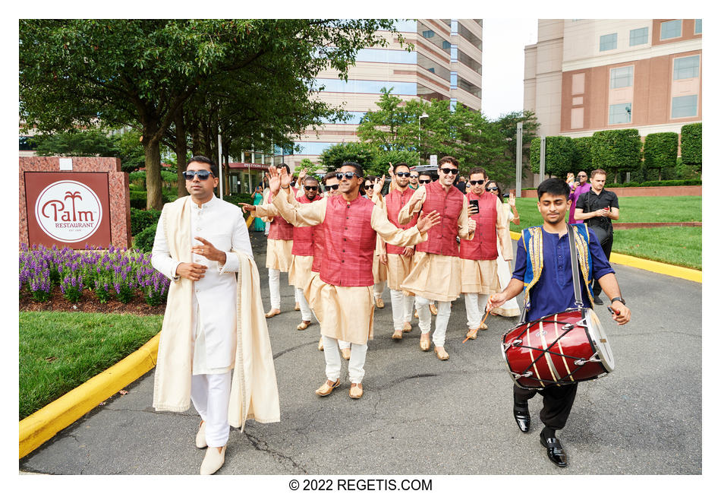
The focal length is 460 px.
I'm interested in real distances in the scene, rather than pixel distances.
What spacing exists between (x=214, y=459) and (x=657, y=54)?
52.5m

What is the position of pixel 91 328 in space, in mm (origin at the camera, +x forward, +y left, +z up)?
(5059, 2980, -904)

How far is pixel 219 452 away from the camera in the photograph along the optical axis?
300cm

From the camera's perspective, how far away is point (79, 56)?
9125 millimetres

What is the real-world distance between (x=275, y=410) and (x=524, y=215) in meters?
18.2

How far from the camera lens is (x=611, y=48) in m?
45.4

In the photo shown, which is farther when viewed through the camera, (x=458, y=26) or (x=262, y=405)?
(x=458, y=26)

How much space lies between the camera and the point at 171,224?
3.14 metres

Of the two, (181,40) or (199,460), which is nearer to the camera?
(199,460)

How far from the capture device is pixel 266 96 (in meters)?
15.5

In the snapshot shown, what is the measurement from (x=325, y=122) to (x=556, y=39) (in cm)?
2932

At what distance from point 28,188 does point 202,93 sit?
24.9 ft

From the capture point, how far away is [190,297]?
307 centimetres

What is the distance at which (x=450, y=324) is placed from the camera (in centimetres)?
625

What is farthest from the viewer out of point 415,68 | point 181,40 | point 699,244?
point 415,68

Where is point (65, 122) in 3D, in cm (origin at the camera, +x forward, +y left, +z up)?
(1689, 1091, 459)

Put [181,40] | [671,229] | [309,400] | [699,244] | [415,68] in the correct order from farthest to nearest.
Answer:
[415,68] → [671,229] → [699,244] → [181,40] → [309,400]

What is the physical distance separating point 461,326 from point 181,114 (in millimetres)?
13424

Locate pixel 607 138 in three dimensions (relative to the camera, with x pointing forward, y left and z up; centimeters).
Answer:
(3941, -2132, 933)

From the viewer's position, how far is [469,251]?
19.0 feet

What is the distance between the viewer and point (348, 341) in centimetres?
400

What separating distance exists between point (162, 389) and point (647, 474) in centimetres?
320

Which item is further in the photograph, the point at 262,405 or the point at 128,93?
the point at 128,93
